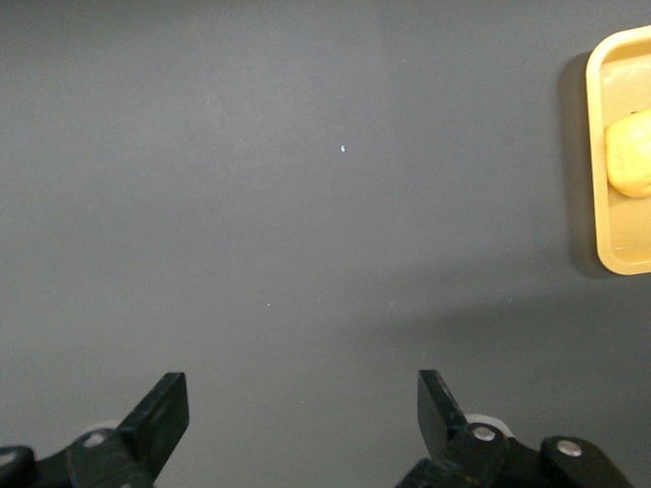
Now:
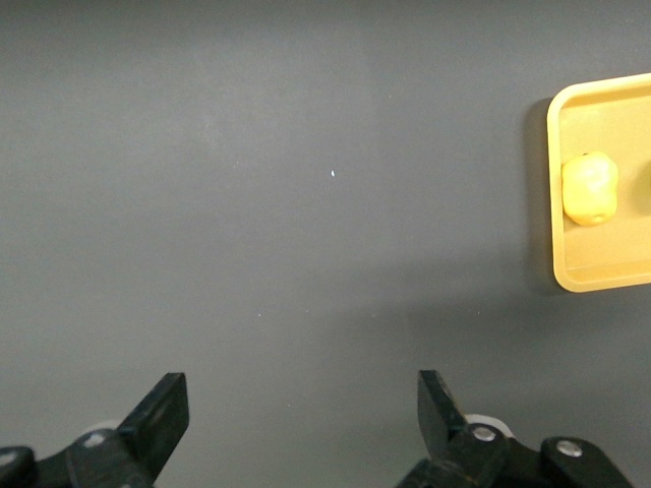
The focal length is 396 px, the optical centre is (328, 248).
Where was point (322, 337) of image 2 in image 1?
[337, 328]
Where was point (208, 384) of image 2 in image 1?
[216, 379]
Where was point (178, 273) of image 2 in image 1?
[182, 261]
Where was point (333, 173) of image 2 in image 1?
[343, 148]
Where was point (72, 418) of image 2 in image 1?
[81, 414]
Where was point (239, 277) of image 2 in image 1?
[246, 264]
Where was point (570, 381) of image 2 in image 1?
[620, 378]
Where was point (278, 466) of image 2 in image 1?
[292, 468]
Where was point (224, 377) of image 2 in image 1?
[233, 372]
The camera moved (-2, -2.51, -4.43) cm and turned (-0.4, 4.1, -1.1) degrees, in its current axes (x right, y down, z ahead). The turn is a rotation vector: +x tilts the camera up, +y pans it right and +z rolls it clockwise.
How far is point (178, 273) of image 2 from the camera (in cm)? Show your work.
Match in image 1: (182, 261)
Lens distortion: small
With the camera's turn undone = (182, 261) rotated by (0.4, -4.1, 1.1) degrees = (149, 255)
Disparity in x = 149 - 178 = -29 px
Pixels from centre = 149 - 328 = -179 px
Depth = (focal length · move right - pixels from centre · move ahead) / disparity = (396 · (-2) - (-179) · (-4.43)) / (-29) = (-792 - 792.97) / (-29) = -1584.97 / (-29) = 54.7 cm
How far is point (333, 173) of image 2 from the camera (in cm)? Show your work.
Match in image 1: (343, 148)
Lens distortion: small
With the camera's turn undone = (343, 148) rotated by (0.4, -4.1, 1.1) degrees = (317, 145)
Disparity in y = 145 - 173 = -28 px
Pixels from centre = 145 - 248 = -103 px
Depth = (focal length · move down - pixels from centre · move ahead) / disparity = (396 · (-2.51) - (-103) · (-4.43)) / (-28) = (-993.96 - 456.29) / (-28) = -1450.25 / (-28) = 51.8 cm
